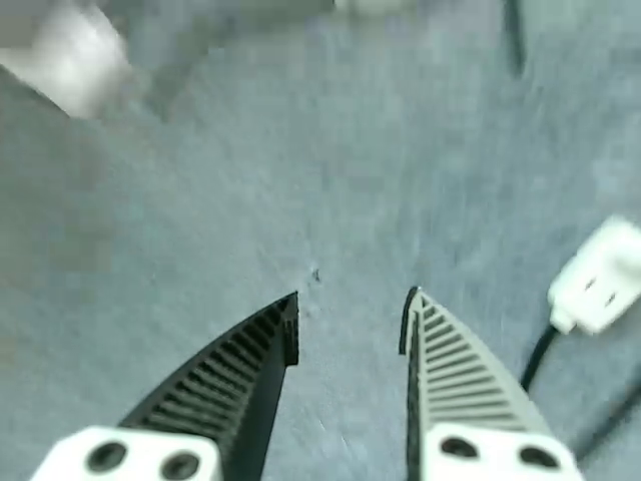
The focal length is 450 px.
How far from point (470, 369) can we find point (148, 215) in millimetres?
260

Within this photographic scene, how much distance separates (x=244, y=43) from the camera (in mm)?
270

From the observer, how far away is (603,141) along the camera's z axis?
0.762ft

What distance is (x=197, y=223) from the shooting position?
299mm

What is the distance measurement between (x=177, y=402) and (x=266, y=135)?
0.211 meters

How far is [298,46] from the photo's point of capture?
263 mm

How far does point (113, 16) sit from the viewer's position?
0.941 ft

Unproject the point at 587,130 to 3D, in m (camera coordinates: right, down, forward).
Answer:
(0.140, -0.054, 0.233)

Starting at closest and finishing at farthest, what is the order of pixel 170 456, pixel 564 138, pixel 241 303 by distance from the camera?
pixel 170 456 < pixel 564 138 < pixel 241 303

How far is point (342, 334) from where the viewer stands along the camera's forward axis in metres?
0.281

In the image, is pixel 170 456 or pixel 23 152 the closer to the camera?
pixel 170 456

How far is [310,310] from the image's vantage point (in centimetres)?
28.5

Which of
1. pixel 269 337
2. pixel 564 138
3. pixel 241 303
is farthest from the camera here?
pixel 241 303

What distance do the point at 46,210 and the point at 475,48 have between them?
0.296 m

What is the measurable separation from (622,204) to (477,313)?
9.3 cm

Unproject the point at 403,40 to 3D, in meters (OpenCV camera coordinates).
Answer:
(0.049, -0.105, 0.246)

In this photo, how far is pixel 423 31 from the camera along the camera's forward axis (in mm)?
243

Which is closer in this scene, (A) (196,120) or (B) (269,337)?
(B) (269,337)

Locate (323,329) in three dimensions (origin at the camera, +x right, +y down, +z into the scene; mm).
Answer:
(7, 58, 284)

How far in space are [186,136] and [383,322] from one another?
16.9cm

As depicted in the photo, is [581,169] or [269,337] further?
[581,169]

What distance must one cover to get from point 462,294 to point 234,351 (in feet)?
0.612

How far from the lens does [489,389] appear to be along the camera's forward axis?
0.090 metres
